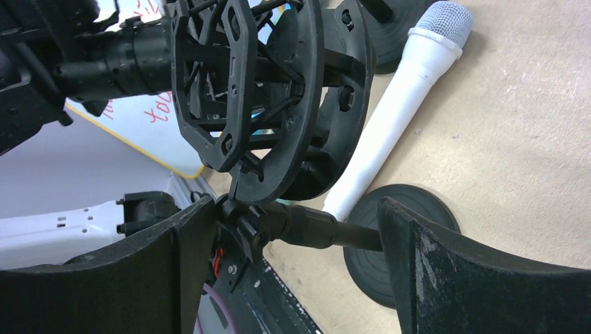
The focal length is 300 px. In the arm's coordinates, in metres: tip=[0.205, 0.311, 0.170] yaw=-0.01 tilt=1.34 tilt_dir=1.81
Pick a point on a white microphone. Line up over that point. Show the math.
White microphone: at (438, 36)
Spot straight below the gripper: (298, 202)
Offset right in the picture ≈ 0.042 m
Offset up in the picture ≈ 0.150 m
Picture right, in the arm's axes = (cos(yaw), sin(yaw)) = (cos(-0.01), sin(-0.01)) = (1.000, -0.010)
Picture up, in the arm's axes = (-sin(yaw), cos(yaw)) = (0.010, 1.000)
Move = offset right × picture right + offset up × picture up = 0.042 × (1.000, -0.010) + 0.150 × (0.010, 1.000) = (0.044, 0.150) m
Target = tip + move = (0.205, 0.311) + (0.044, 0.150) = (0.249, 0.461) m
Length of the move = √(0.044² + 0.150²) = 0.156 m
Already lined up (within 0.02 m)? 0.156 ≥ 0.02, so no
